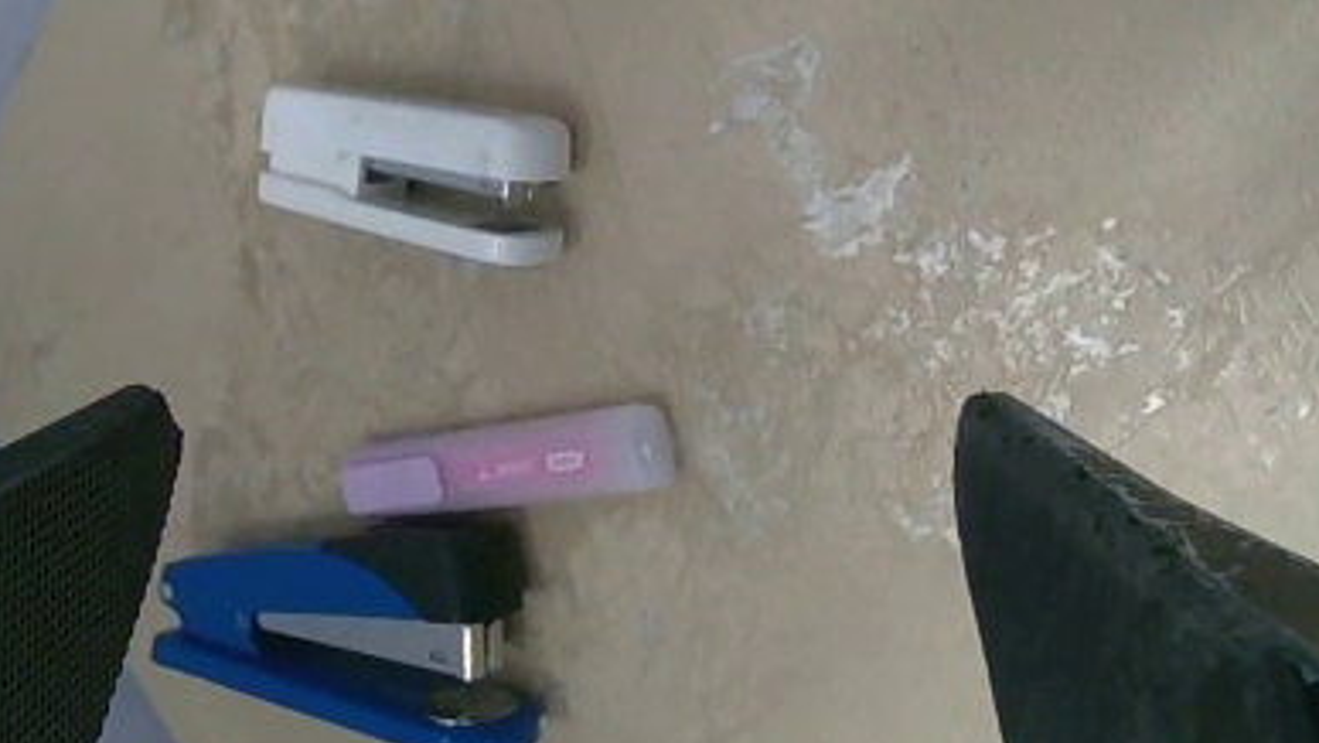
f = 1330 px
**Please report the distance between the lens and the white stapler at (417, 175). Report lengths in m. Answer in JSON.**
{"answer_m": 0.378}

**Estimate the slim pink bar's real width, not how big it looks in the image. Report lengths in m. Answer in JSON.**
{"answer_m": 0.024}

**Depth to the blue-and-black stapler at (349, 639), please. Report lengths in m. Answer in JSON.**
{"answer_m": 0.410}

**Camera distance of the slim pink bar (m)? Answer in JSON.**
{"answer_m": 0.377}

